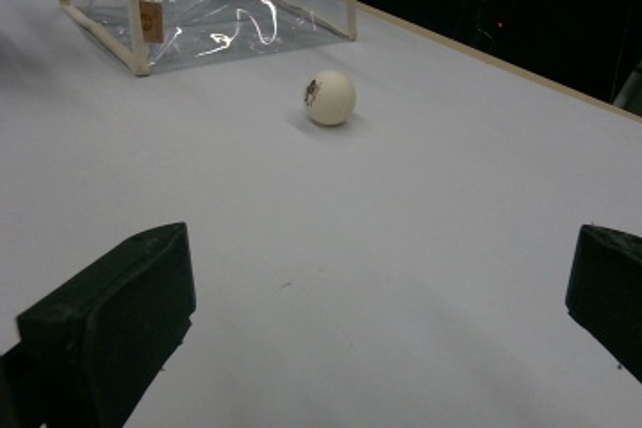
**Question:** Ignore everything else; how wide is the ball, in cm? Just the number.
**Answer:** 3.8

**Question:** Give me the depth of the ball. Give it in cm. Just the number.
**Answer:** 27.8

